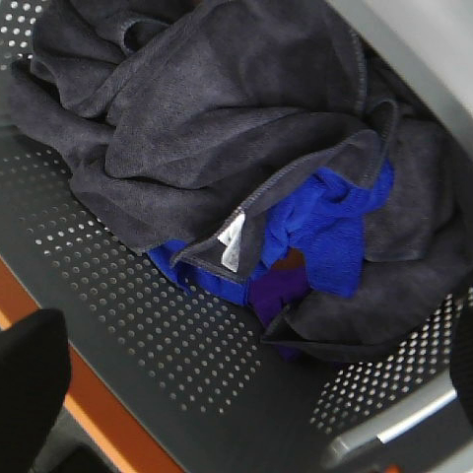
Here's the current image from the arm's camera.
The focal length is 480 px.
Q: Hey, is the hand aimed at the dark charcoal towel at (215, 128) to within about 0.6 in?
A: nope
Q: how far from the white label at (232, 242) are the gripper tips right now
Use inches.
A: 7.4 in.
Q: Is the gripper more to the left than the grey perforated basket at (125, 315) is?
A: nope
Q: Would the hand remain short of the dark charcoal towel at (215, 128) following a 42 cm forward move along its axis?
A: nope
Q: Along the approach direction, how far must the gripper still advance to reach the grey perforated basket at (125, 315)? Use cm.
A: 20.7 cm along the approach axis.
